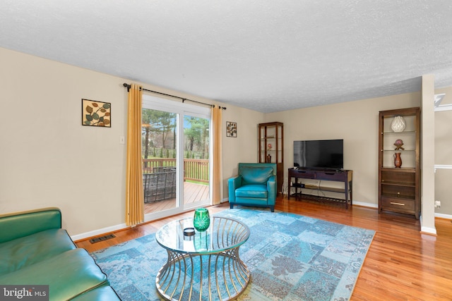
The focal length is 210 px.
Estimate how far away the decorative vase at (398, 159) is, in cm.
392.4
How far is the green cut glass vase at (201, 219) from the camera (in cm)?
203.3
